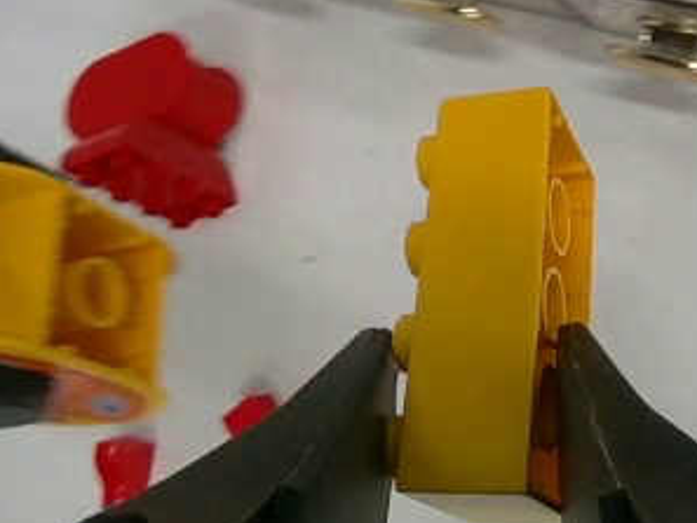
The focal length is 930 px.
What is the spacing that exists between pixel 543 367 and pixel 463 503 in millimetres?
22

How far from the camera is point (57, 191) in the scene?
0.17m

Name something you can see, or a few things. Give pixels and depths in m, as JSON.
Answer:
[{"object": "flat yellow brick", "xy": [486, 270], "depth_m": 0.135}]

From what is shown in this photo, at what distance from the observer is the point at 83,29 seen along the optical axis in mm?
437

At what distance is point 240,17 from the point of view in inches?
15.56

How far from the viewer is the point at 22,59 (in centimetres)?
45.4

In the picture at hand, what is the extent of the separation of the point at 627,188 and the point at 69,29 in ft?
0.88

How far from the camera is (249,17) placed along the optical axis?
1.290 feet

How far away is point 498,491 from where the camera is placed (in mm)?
122

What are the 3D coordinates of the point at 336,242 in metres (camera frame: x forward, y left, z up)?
(0.371, 0.004, 0.008)

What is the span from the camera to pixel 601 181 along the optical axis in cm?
31.9

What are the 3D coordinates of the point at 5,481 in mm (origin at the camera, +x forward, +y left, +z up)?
(453, 152, -99)

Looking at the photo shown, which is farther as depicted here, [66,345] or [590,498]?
[66,345]

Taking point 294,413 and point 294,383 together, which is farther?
point 294,383

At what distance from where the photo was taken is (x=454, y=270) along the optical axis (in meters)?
0.14

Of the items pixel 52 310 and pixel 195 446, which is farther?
pixel 195 446

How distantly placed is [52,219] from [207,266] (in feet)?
0.76
